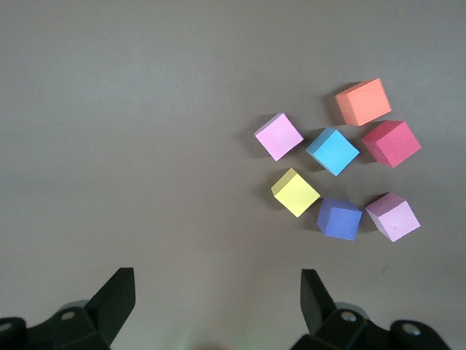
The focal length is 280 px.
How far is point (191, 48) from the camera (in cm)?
52.8
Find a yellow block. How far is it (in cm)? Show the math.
Pixel: (293, 192)
Edge pixels: (280, 178), (308, 207)
Size in pixels = √((308 - 280)² + (207 - 178)²) = 40 px
Actual size ≈ 7.8 cm
Distance = focal length × actual size / size in pixels = 280 × 7.8 / 40 = 54.6 cm
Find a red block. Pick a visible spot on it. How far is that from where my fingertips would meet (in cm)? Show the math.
Where the fingertips would meet: pixel (217, 284), depth ≈ 16.4 cm
Red block: pixel (392, 142), depth ≈ 50.4 cm
Forward = object depth - fingertip depth = 50.4 - 16.4 = 34.0 cm
Right of the fingertips ≈ 29.2 cm
Down from the fingertips ≈ -12.6 cm
Straight-line distance = √(forward² + right² + down²) = √(34.0² + 29.2² + (-12.6)²) = 46.6 cm
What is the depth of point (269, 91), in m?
0.545
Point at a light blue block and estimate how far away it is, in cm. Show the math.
Pixel: (330, 149)
Edge pixels: (318, 137), (346, 164)
Size in pixels = √((346 - 318)² + (164 - 137)²) = 39 px
Actual size ≈ 7.3 cm
Distance = focal length × actual size / size in pixels = 280 × 7.3 / 39 = 52.4 cm
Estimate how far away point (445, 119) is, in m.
0.554
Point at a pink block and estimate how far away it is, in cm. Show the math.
Pixel: (279, 136)
Edge pixels: (267, 122), (289, 149)
Size in pixels = √((289 - 267)² + (149 - 122)²) = 35 px
Actual size ≈ 6.3 cm
Distance = focal length × actual size / size in pixels = 280 × 6.3 / 35 = 50.4 cm
